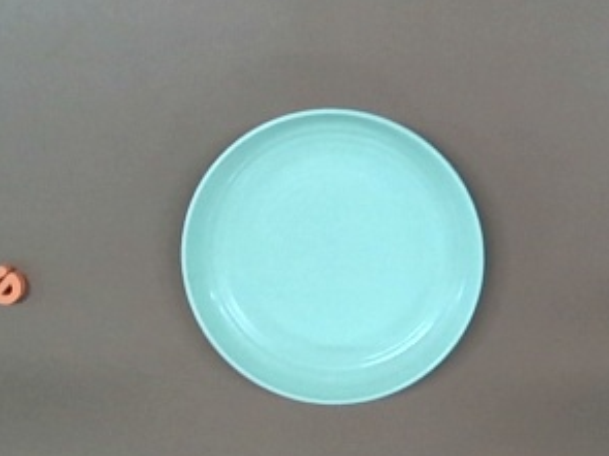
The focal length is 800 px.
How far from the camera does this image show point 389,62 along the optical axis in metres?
0.524

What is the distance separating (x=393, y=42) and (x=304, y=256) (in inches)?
6.07

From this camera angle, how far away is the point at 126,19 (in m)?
0.544

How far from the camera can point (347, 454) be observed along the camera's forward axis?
22.56 inches

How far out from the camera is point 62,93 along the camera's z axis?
0.558m

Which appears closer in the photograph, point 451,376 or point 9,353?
point 451,376

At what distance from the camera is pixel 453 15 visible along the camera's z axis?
514mm

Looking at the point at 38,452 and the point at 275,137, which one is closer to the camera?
the point at 275,137

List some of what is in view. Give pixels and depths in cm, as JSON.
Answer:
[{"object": "green plate", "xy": [333, 256], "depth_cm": 54.5}]

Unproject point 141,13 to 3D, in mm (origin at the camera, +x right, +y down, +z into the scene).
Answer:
(-105, -140, 542)

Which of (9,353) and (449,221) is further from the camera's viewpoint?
(9,353)

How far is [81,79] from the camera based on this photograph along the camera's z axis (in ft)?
1.820

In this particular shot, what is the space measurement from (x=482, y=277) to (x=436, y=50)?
0.153 metres

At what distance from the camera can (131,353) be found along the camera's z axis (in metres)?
0.583

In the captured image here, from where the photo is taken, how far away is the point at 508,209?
52.9 cm

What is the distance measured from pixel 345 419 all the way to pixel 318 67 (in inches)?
9.71

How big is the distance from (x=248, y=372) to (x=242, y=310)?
4.2 centimetres

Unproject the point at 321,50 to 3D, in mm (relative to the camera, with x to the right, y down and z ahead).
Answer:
(12, -116, 529)
